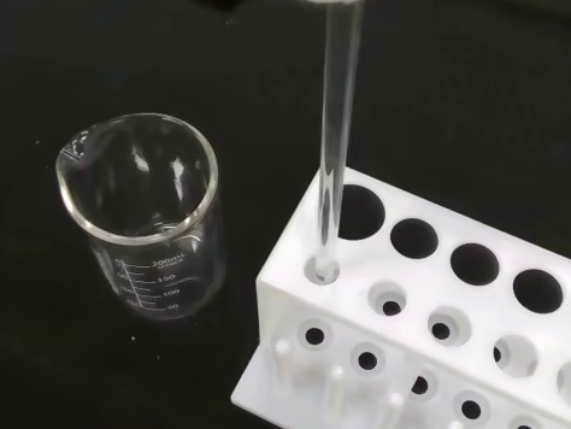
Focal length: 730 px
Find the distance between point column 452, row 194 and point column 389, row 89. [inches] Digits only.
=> 3.4
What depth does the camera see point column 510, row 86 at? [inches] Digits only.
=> 18.8
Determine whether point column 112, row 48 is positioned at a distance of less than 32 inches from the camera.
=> Yes
